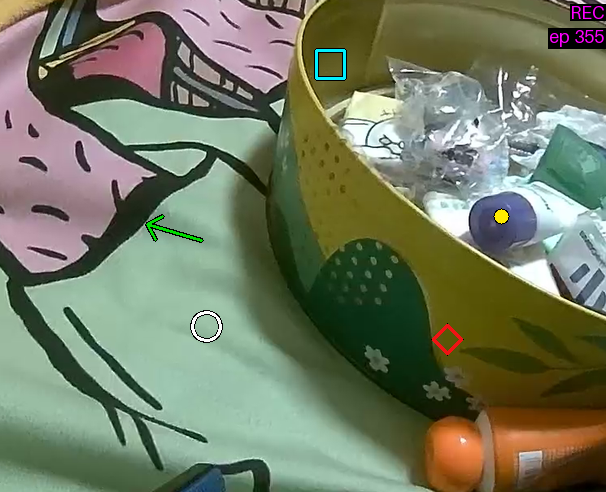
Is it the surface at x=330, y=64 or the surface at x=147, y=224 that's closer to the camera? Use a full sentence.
Of the surface at x=330, y=64 and the surface at x=147, y=224, nearest the camera position is the surface at x=147, y=224.
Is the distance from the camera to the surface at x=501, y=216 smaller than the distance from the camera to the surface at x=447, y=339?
no
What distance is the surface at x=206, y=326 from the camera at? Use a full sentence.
The surface at x=206, y=326 appears at a camera distance of 23.2 cm.
